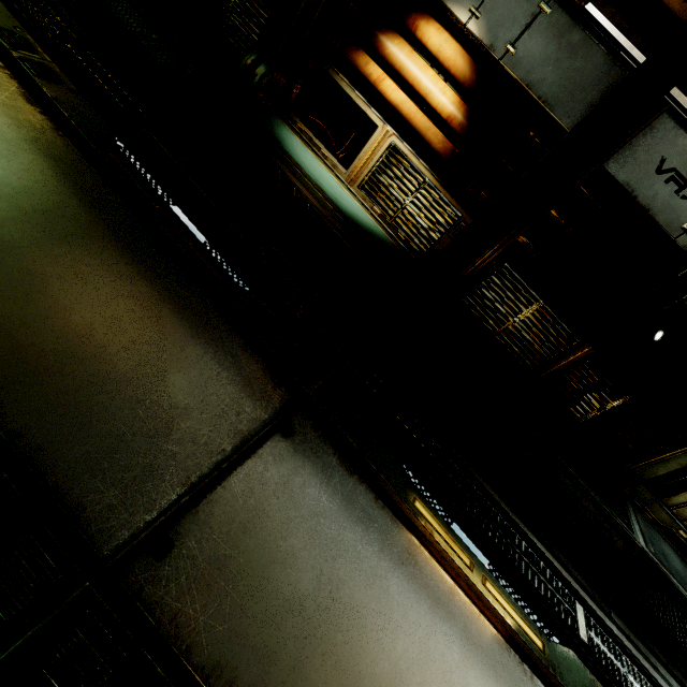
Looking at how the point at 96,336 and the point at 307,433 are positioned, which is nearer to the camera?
the point at 96,336

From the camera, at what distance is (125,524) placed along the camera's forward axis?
4.77 feet

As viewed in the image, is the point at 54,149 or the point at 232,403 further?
the point at 54,149

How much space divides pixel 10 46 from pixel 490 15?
4.33 m

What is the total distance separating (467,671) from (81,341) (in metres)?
2.89

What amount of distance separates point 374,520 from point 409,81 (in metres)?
4.69

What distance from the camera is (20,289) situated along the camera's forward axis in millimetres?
1752

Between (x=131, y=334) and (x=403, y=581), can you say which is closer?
(x=131, y=334)

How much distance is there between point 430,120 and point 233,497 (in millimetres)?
4575

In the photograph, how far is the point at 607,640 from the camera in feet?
10.2

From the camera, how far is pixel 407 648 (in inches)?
74.7

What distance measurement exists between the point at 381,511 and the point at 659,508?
4334 millimetres

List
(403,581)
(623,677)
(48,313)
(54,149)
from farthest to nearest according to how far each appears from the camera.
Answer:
(623,677) > (54,149) > (403,581) > (48,313)

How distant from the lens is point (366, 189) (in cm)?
478

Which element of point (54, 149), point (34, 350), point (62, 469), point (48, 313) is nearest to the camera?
point (62, 469)

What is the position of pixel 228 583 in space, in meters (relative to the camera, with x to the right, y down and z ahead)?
(-0.52, 1.09, 1.56)

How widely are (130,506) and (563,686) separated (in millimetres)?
3093

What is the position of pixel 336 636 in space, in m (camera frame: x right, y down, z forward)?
(-0.03, 1.46, 1.71)

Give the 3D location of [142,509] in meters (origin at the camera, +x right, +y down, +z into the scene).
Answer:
(-0.89, 0.74, 1.52)

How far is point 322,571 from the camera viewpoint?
6.10ft

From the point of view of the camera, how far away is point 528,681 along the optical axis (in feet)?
7.48

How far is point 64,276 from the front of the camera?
6.36 feet

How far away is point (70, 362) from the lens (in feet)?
5.56
